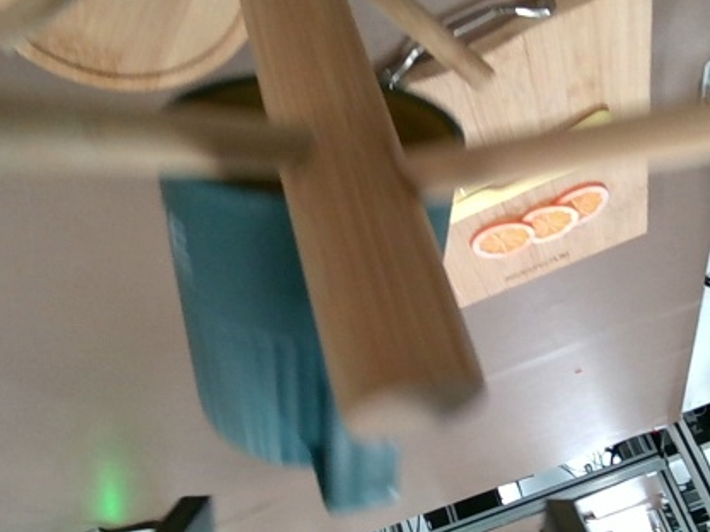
Operator: Tell me: the spot at (x=632, y=358) or the cup located at (x=241, y=323), which is nearer the camera? Use a full sentence.
Robot: Weighing the spot at (x=632, y=358) against the cup located at (x=241, y=323) for camera distance, the nearer is the cup located at (x=241, y=323).
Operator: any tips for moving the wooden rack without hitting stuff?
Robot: Lift it straight up and clear of the blue cup before moving sideways, since its pegs stick out on both sides.
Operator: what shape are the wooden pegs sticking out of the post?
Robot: straight, round rods
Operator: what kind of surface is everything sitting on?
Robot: A smooth, plain greyish-pink tabletop, with metal framing visible beyond its edge.
Operator: Estimate the camera's range to the spot at (x=321, y=260). Tell me briefly.
Robot: The depth of the spot at (x=321, y=260) is 11.1 cm.
